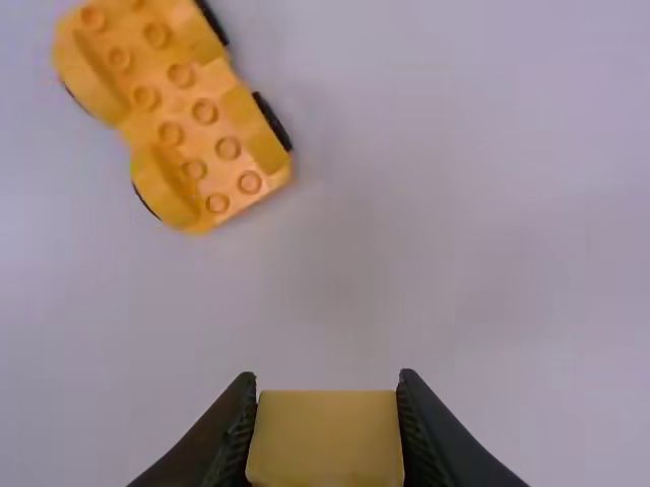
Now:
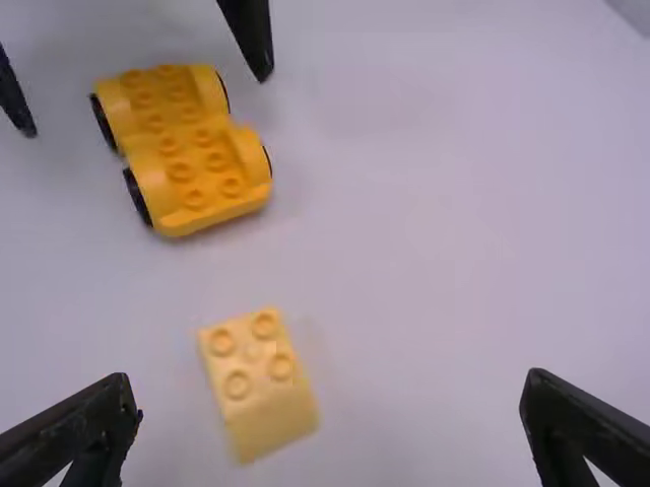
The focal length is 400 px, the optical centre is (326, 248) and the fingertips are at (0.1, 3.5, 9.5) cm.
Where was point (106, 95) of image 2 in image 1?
[72, 78]
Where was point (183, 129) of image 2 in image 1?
[178, 101]
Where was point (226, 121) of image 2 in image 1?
[226, 74]
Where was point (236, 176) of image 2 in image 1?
[251, 166]
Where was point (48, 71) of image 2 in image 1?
out of view
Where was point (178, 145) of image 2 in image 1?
[178, 133]
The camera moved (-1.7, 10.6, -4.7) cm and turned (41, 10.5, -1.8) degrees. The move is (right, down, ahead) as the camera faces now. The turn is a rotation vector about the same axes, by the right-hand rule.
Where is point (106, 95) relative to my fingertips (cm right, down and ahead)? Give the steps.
Same point in image 1: (72, 78)
Lens distortion: small
Without the rotation = (72, 78) rotated by (-41, -10.5, 1.8) degrees = (-30, 366)
Disparity in y = 366 - 95 = 271 px
Pixels from centre = 366 - 248 = 118 px
Depth = (focal length * move down - pixels from centre * move ahead) / disparity = (400 * 10.6 - 118 * (-4.7)) / 271 = (4240 - (-554.6)) / 271 = 4794.6 / 271 = 17.7 cm
Right of the camera ≈ -9.9 cm
Down from the camera ≈ -6.8 cm
From the fingertips = (right, down, depth) - fingertips = (-9.9, -6.8, 17.7) - (0.1, 3.5, 9.5) = (-10.0, -10.3, 8.2) cm
Between the fingers? no
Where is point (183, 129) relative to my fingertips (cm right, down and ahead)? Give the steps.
Same point in image 1: (178, 101)
Lens distortion: small
Without the rotation = (178, 101) rotated by (-41, -10.5, 1.8) degrees = (86, 395)
Disparity in y = 395 - 129 = 266 px
Pixels from centre = 395 - 248 = 147 px
Depth = (focal length * move down - pixels from centre * move ahead) / disparity = (400 * 10.6 - 147 * (-4.7)) / 266 = (4240 - (-690.9)) / 266 = 4930.9 / 266 = 18.5 cm
Right of the camera = (x - centre x) * depth / focal length = (183 - 326) * 18.5 / 400 = -6.6 cm
Down from the camera = (y - centre y) * depth / focal length = (129 - 248) * 18.5 / 400 = -5.5 cm
From the fingertips = (right, down, depth) - fingertips = (-6.6, -5.5, 18.5) - (0.1, 3.5, 9.5) = (-6.7, -9.0, 9.0) cm
Between the fingers? no
